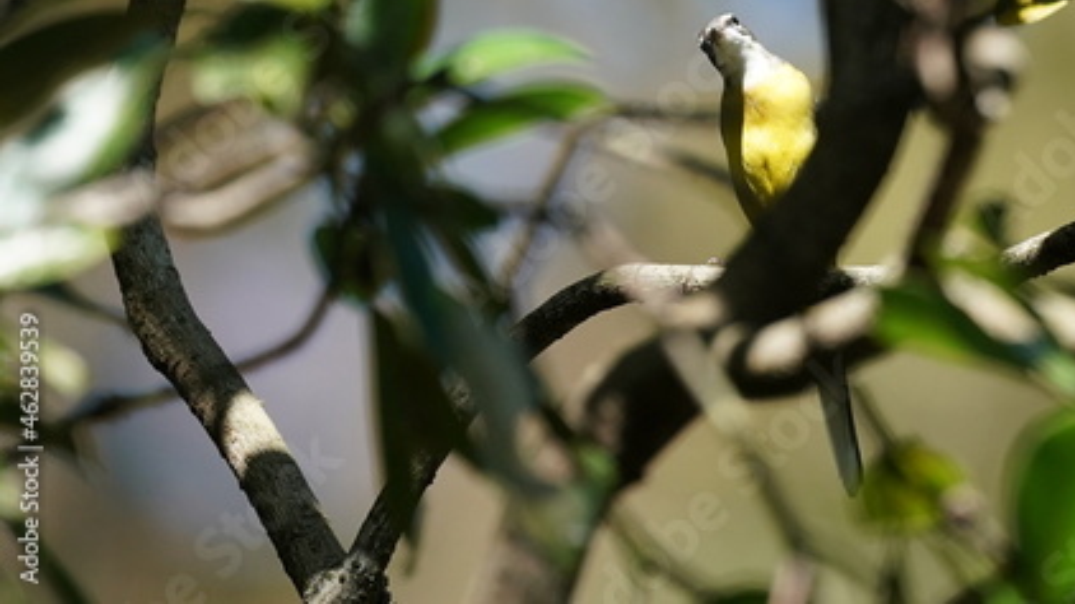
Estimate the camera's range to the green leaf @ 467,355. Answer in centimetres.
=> 68.6
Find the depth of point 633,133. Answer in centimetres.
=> 81.9
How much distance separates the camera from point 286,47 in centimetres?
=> 73.1
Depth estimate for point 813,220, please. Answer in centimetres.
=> 73.8
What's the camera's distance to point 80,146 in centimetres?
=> 72.4
